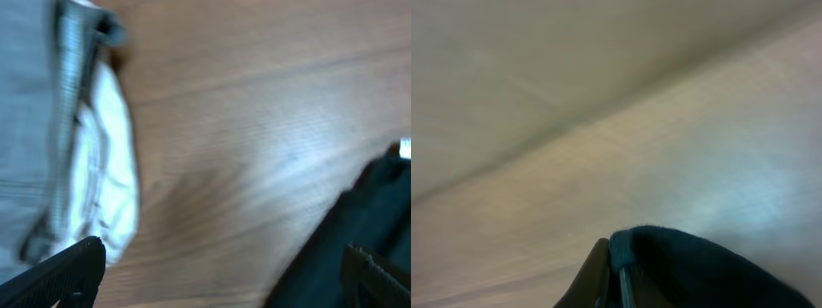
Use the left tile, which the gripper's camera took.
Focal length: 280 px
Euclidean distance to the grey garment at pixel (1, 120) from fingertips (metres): 0.220
